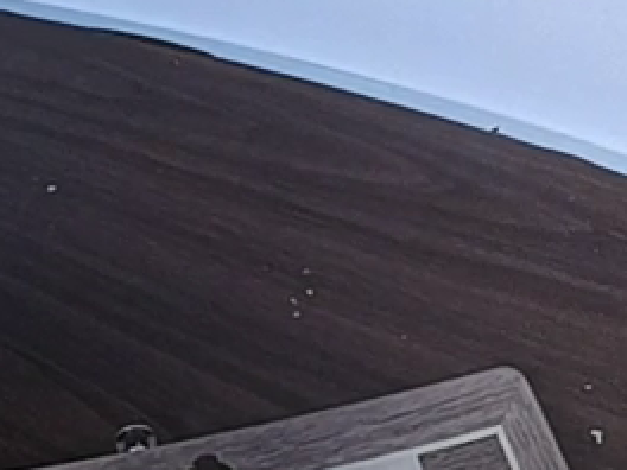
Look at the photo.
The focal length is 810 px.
I'd like the distance from the camera to pixel (383,224). Answer in cm. Tell me briefly.

Measured from the camera, pixel (383,224) is 38.1 centimetres away.

Is distance camera to pixel (84,293) smaller than 50 centimetres? True or false?

true

How far from the camera would you say pixel (134,138) is in cm? Tell me briefly.

Pixel (134,138) sits 41.9 centimetres from the camera.

